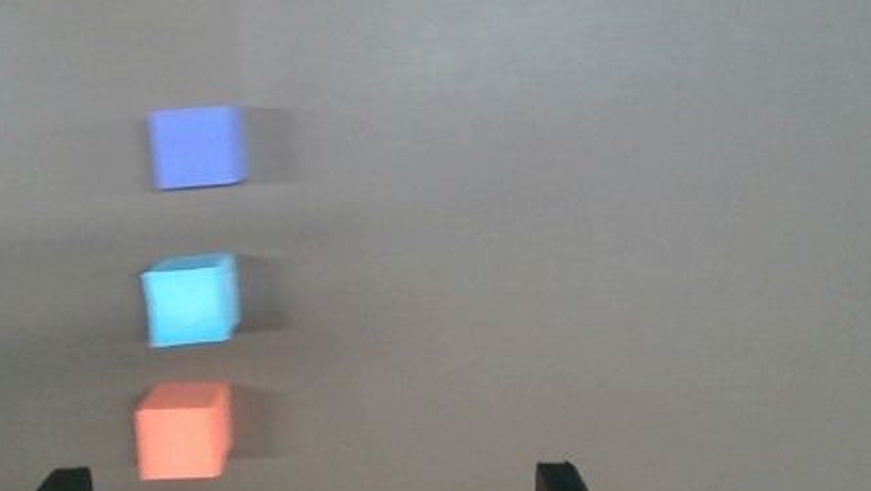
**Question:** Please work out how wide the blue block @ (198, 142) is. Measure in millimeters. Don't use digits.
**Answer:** Seventy millimetres.

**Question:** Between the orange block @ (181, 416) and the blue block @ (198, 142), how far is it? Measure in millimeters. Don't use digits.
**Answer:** Two hundred twenty-three millimetres.

